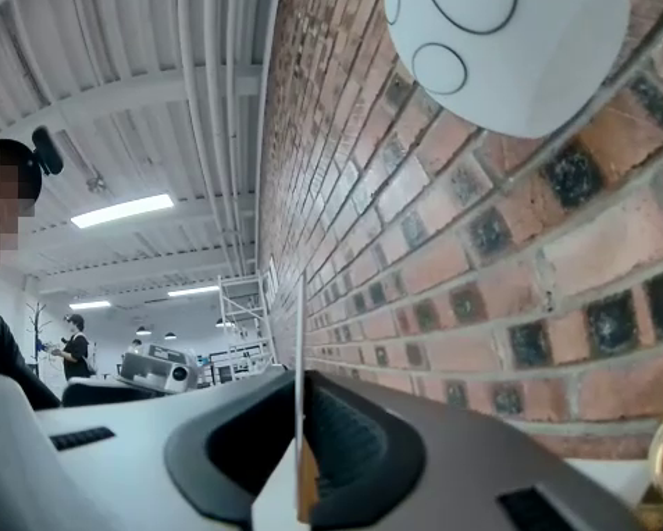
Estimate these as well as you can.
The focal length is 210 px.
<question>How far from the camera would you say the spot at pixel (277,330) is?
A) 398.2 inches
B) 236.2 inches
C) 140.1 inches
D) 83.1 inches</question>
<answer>D)</answer>
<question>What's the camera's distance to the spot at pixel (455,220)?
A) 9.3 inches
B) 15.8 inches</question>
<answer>A)</answer>
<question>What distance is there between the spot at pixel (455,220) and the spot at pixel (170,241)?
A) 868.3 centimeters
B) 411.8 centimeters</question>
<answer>B)</answer>
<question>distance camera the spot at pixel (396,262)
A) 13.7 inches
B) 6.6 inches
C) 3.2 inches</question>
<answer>A)</answer>
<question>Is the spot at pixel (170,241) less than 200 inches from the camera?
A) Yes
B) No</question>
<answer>A)</answer>
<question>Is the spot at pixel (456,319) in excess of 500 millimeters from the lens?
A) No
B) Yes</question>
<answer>A)</answer>
